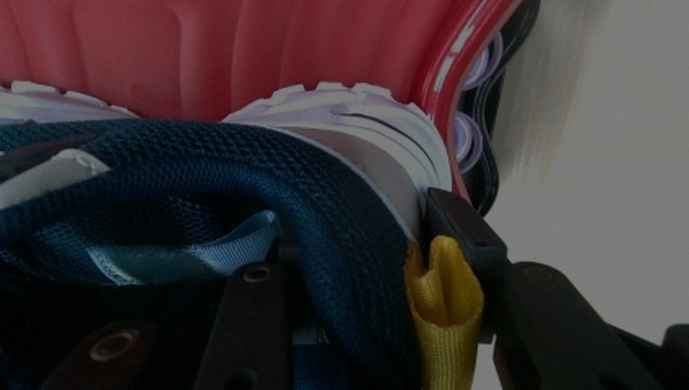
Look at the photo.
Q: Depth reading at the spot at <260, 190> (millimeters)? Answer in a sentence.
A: From where the picture was taken, the spot at <260, 190> is about 76 mm away.
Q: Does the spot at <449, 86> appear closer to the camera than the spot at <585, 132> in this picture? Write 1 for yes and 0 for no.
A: 1
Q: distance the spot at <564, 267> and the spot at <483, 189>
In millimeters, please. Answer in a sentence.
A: The estimated distance from the spot at <483, 189> to the spot at <564, 267> is 183 mm.
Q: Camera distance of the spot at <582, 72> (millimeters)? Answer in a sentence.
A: Along the camera's viewing axis, the spot at <582, 72> is 373 mm out.
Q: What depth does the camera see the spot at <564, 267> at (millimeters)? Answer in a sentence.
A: Measured from the camera, the spot at <564, 267> is 429 mm away.
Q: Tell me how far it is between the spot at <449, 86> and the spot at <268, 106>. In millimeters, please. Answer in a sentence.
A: From the spot at <449, 86> to the spot at <268, 106> it is 64 mm.
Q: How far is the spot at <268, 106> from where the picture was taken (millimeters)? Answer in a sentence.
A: The estimated depth of the spot at <268, 106> from the camera is 120 mm.
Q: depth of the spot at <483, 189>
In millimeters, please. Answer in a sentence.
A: The spot at <483, 189> is at a depth of 346 mm.
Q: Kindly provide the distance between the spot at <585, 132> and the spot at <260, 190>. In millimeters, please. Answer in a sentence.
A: As the crow flies, the spot at <585, 132> to the spot at <260, 190> is 425 mm.
